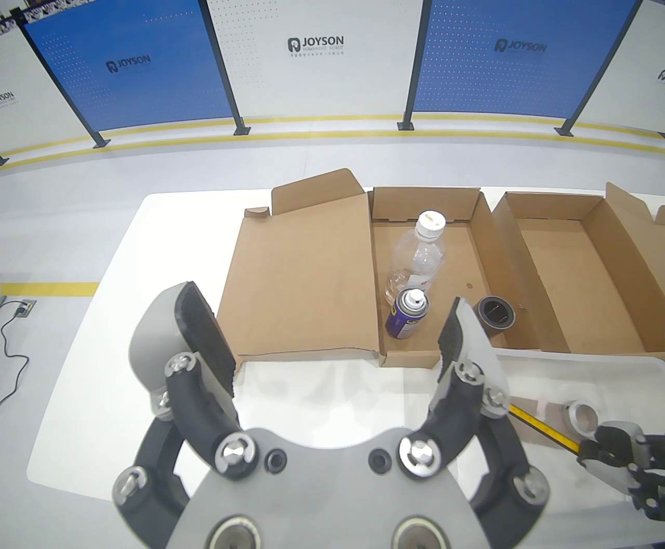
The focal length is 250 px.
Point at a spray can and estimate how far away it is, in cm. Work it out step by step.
Position in the image: (409, 308)
Edges: (392, 305), (420, 320)
Size in the image = √((420 − 392)² + (320 − 305)²) = 32 px
Actual size ≈ 3.9 cm
Distance from the camera = focal length × actual size / size in the image = 250 × 3.9 / 32 = 30.5 cm
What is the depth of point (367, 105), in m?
2.107
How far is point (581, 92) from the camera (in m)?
1.798
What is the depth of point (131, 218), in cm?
170.9
